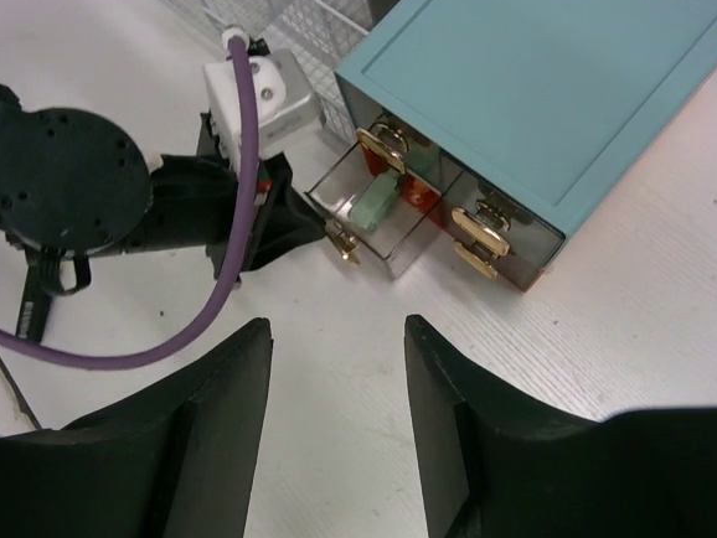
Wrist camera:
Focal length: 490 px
Prompt: Estimate the camera's range to the surface at (175,466).
[A] 0.043 meters
[B] 0.071 meters
[C] 0.026 meters
Response: [B] 0.071 meters

Prompt: Determine whether the surface at (705,166) is located at a distance greater than 0.9 meters from the camera.
[A] Yes
[B] No
Response: [B] No

Prompt: distance the surface at (601,67) and the surface at (252,398)
[A] 0.251 meters
[B] 0.170 meters
[C] 0.116 meters
Response: [A] 0.251 meters

Prompt: Need depth of the surface at (252,398) from the camera.
[A] 0.206 meters
[B] 0.071 meters
[C] 0.121 meters
Response: [C] 0.121 meters

